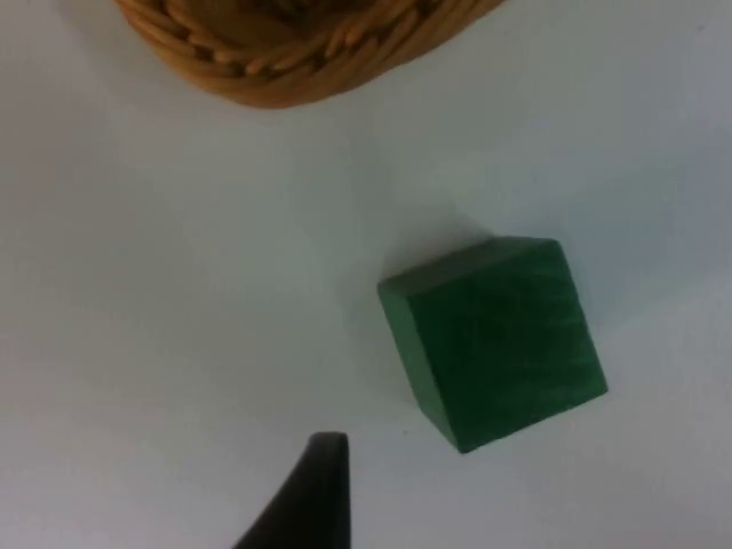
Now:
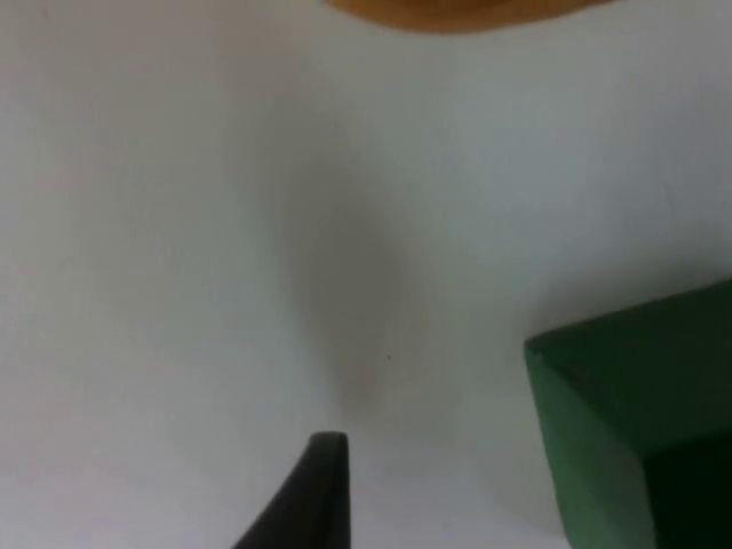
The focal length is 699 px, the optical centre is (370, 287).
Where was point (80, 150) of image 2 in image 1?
[108, 184]
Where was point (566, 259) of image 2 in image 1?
[397, 228]
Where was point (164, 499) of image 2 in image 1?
[167, 393]
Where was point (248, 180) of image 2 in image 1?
[206, 195]
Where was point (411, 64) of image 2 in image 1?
[293, 124]
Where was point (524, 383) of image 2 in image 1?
[382, 305]
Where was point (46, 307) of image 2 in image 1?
[91, 277]
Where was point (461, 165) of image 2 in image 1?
[329, 178]
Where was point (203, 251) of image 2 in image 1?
[182, 238]
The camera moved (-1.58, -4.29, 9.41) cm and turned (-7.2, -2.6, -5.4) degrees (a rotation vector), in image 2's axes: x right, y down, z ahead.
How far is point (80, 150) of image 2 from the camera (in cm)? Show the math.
Same point in image 1: (108, 184)
Lens distortion: small
Corrected for the turn = (108, 184) rotated by (7.2, 2.6, 5.4) degrees = (152, 71)
Disparity in y = 71 - 150 = -79 px
Pixels from centre = 71 - 287 = -216 px
Depth = (focal length * move down - pixels from centre * move ahead) / disparity = (699 * (-4.29) - (-216) * 9.41) / (-79) = (-2998.71 - (-2032.56)) / (-79) = -966.15 / (-79) = 12.2 cm
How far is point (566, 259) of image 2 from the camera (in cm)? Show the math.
Same point in image 1: (397, 228)
Lens distortion: small
Corrected for the turn = (397, 228) rotated by (7.2, 2.6, 5.4) degrees = (439, 142)
Disparity in x = 439 - 566 = -127 px
Pixels from centre = 439 - 370 = 69 px
Depth = (focal length * move right - pixels from centre * move ahead) / disparity = (699 * (-1.58) - 69 * 9.41) / (-127) = (-1104.42 - 649.29) / (-127) = -1753.71 / (-127) = 13.8 cm
